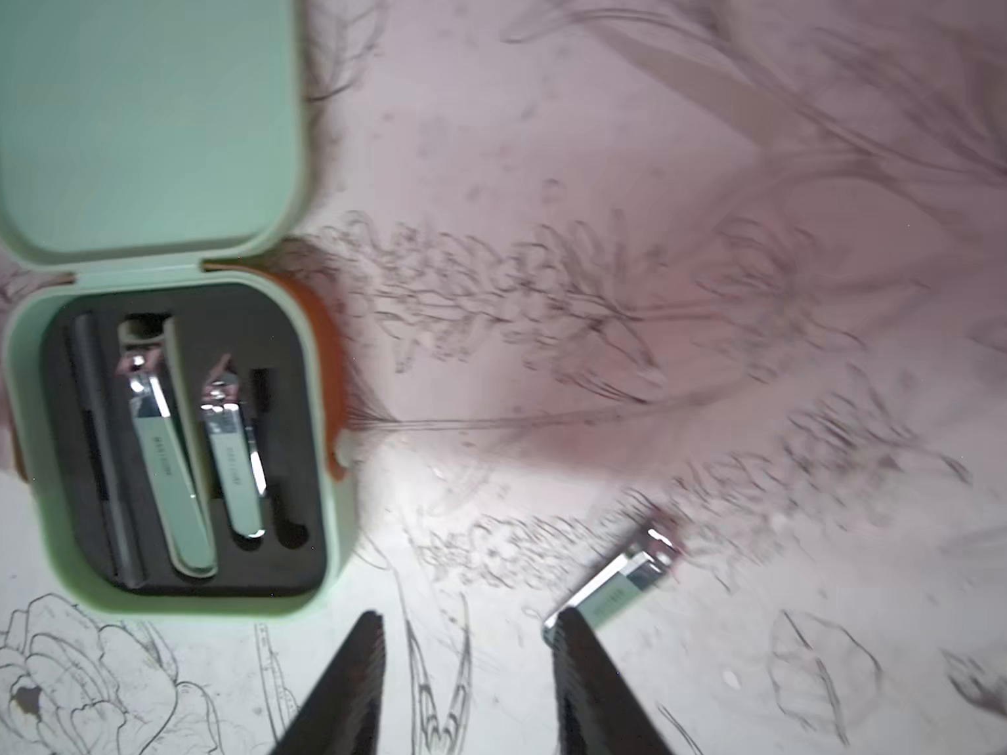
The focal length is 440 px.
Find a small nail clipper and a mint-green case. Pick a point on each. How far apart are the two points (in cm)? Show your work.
Small nail clipper: at (232, 435), depth ~ 14.3 cm
Mint-green case: at (140, 102), depth ~ 14.3 cm
Offset in the image plane ~ 10.5 cm
Depth offset = 14.3 - 14.3 = 0.0 cm
Total distance = sqrt(offset in the image plane**2 + depth offset**2) = sqrt(10.5**2 + 0.0**2) = 10.5 cm
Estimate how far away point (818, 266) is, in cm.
13.0
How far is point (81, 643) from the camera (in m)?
0.182
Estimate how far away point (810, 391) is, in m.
0.135
